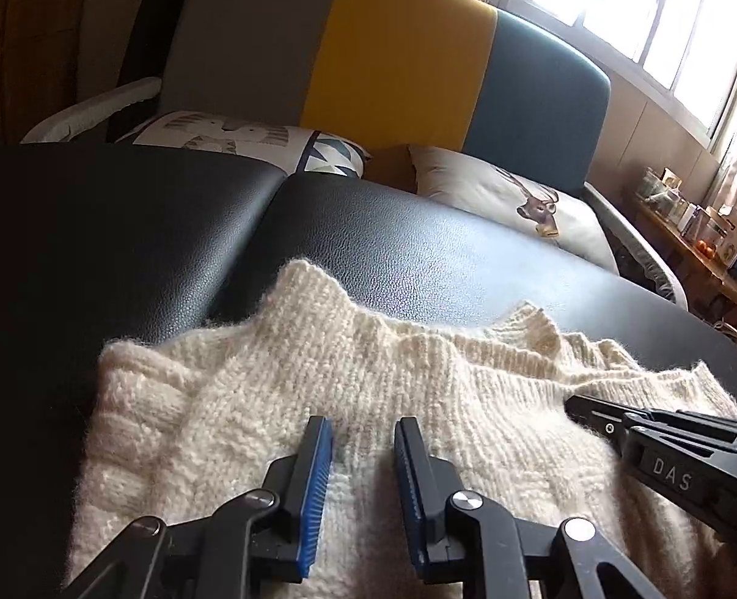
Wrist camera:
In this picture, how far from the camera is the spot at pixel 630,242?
Its depth is about 0.708m.
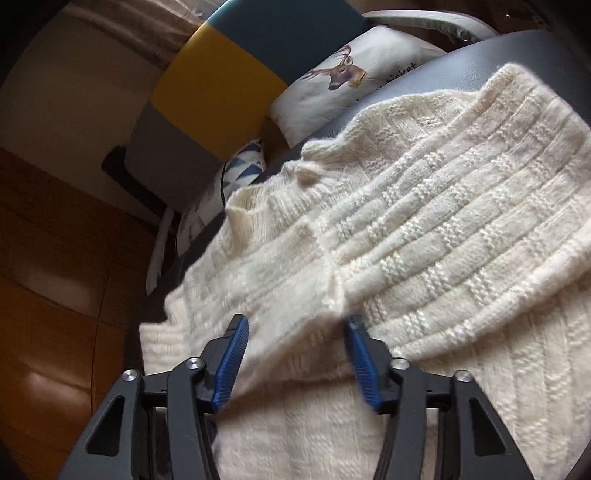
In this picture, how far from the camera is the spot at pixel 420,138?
Its depth is about 0.127m.
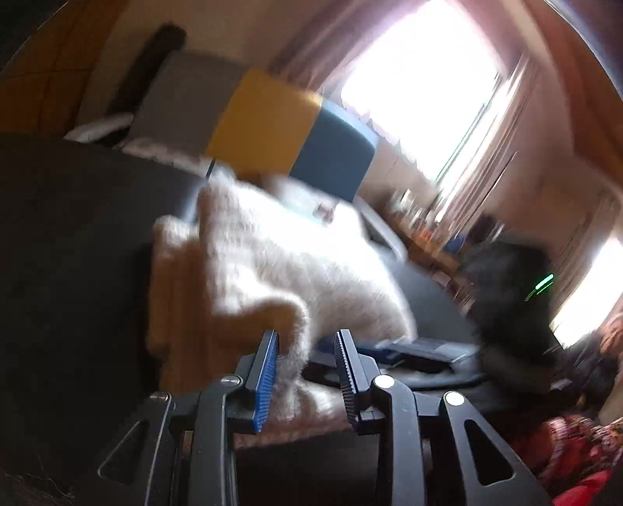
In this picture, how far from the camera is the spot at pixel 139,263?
Its depth is about 0.173m.
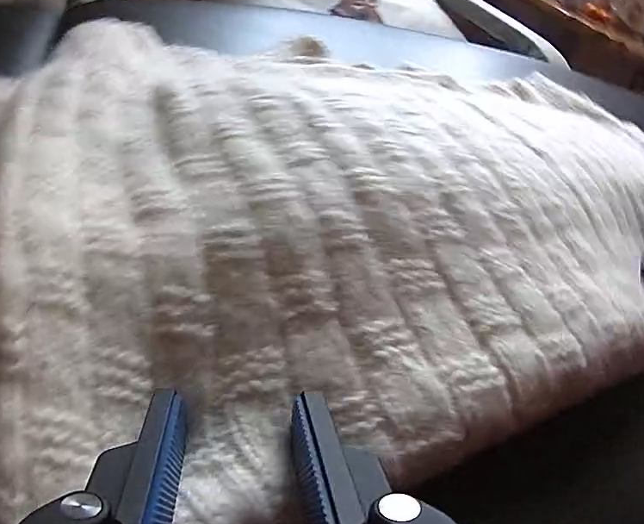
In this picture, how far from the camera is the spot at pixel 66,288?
Its depth is about 0.129m.
